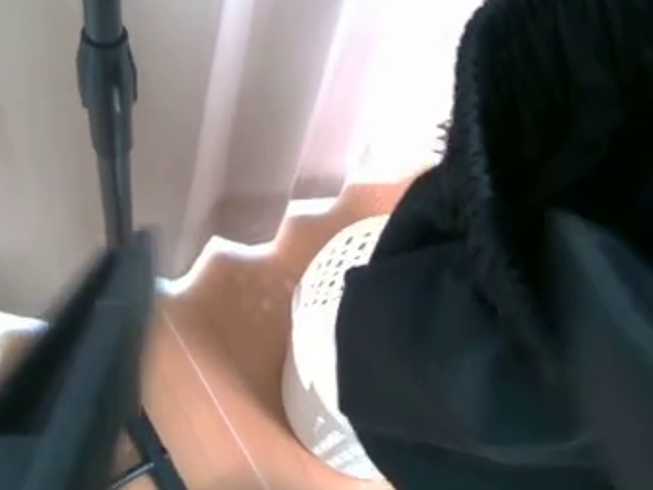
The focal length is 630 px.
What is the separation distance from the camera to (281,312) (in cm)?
127.6

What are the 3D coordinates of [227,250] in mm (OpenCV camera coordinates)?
(-210, 13, 1320)

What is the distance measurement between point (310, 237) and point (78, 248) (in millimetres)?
554

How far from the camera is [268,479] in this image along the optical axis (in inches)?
43.27

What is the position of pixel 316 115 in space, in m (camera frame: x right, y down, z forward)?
(-0.017, -0.201, 0.986)

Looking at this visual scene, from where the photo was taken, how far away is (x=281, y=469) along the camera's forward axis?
43.83 inches

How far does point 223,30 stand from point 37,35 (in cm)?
20.7

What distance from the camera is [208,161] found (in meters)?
0.944

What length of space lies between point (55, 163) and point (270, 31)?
0.308m

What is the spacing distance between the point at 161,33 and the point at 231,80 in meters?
0.139

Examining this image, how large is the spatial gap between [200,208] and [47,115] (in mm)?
392

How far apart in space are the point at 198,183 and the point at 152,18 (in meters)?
0.356

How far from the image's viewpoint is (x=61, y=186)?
31.81 inches

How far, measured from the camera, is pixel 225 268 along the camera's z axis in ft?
4.303

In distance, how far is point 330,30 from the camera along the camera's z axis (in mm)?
817

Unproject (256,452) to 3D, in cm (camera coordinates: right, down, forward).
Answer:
(-12.8, 37.6, 112.0)

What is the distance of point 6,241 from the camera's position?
33.48 inches

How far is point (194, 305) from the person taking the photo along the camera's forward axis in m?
1.253

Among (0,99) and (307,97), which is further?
(307,97)
